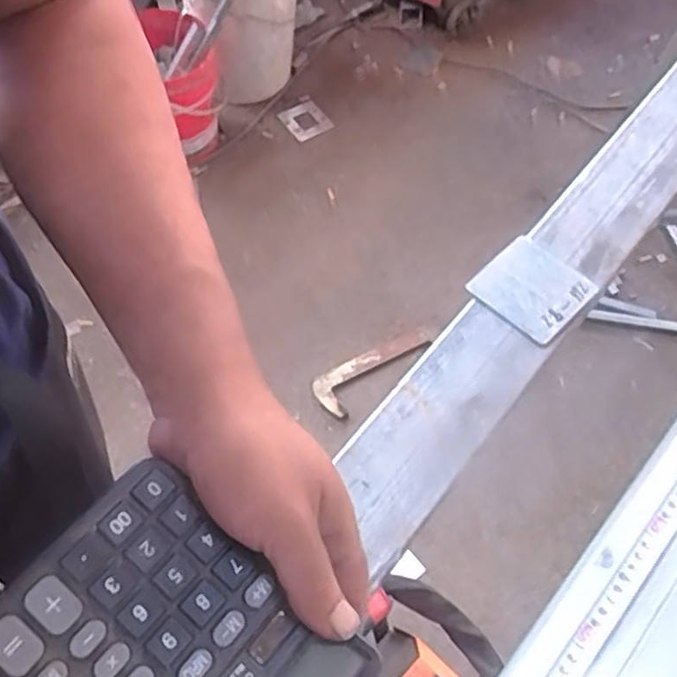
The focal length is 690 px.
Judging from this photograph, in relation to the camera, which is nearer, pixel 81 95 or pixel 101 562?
pixel 101 562

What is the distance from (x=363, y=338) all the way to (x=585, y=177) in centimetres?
96.0

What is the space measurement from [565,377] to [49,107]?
138.2 cm

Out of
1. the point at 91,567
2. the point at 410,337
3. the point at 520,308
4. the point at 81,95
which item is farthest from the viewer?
the point at 410,337

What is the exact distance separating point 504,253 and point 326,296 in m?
1.102

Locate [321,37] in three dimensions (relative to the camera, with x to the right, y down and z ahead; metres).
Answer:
(-0.059, -0.912, 2.187)

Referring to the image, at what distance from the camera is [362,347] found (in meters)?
1.589

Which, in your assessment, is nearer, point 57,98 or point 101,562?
point 101,562

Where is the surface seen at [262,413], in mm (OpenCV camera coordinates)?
(-33, 32, 291)

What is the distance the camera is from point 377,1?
227.0 cm

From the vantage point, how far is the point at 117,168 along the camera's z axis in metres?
0.323

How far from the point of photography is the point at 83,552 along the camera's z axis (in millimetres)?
285

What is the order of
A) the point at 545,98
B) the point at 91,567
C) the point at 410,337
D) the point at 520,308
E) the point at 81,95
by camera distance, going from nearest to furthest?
the point at 91,567
the point at 81,95
the point at 520,308
the point at 410,337
the point at 545,98

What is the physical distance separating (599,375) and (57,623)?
1.441 meters

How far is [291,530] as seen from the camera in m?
0.280

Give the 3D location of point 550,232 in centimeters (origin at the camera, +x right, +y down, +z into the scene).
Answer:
(18.4, -9.2, 63.5)

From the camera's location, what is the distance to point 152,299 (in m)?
0.308

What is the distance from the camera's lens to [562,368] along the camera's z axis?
1551mm

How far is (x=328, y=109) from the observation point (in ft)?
6.675

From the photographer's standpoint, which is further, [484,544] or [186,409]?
[484,544]

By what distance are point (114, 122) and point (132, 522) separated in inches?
7.40

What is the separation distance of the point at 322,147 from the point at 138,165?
166.6 cm

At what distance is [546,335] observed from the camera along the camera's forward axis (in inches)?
22.81
